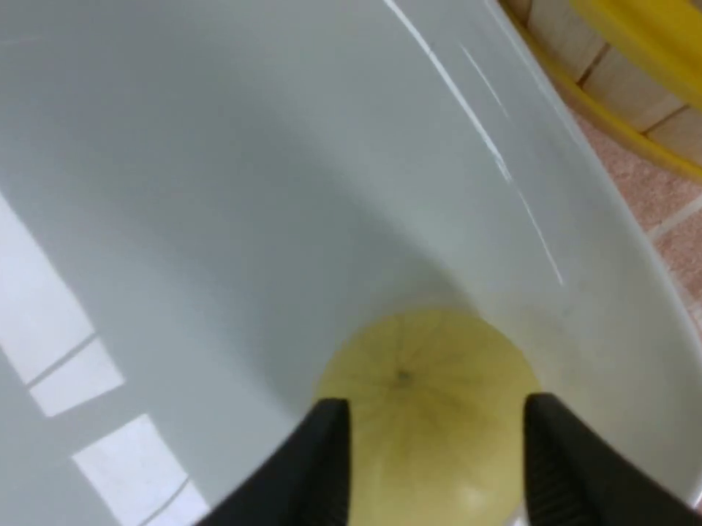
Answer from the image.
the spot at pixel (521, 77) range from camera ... 0.150 m
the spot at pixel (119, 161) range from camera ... 0.187 m
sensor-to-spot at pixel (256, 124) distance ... 0.179 m
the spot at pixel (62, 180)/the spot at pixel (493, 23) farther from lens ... The spot at pixel (62, 180)
